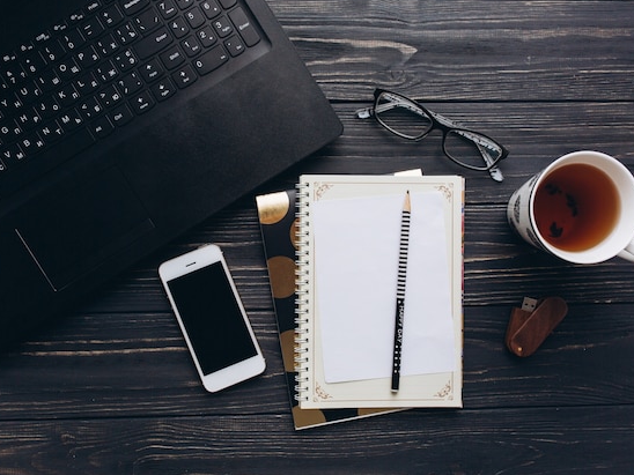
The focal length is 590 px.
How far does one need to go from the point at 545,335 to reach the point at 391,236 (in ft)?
0.65

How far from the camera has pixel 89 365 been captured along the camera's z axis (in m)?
0.62

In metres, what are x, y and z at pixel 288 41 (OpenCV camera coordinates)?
(-0.03, -0.20, 0.60)

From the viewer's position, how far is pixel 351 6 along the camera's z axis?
0.65 metres

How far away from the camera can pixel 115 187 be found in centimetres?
58

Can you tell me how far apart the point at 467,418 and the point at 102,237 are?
429 mm

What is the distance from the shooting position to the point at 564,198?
0.61 m

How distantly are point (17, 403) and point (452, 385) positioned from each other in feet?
1.52

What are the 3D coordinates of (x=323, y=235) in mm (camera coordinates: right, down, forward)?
(7, -2, 627)

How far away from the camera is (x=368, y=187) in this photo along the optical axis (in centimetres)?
63

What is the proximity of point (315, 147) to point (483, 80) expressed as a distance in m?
0.21

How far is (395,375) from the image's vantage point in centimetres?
62

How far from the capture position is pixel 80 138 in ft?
1.87

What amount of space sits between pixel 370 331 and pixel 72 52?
412 mm

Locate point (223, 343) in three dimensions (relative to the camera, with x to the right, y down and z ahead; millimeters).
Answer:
(-99, 113, 621)

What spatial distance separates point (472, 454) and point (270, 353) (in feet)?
0.80

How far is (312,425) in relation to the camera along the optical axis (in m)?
0.62

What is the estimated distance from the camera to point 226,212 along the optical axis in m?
0.63
